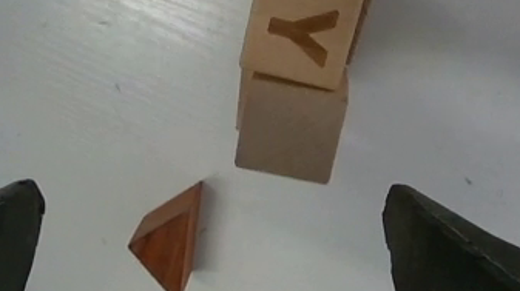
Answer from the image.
**If the image were rotated 180 degrees in its own plane, which side of the wedge would the tower be on, left or right?**
left

**With left and right reversed by mistake, which of the wedge or the tower would be picked as 'the one on the left'?**
the tower

**Moving your eyes downward from the top of the picture, which do you hit first: the tower or the wedge?**
the tower

**If the gripper ignored the item closer to the image's bottom edge, which of the tower or the wedge would it pick?**
the tower

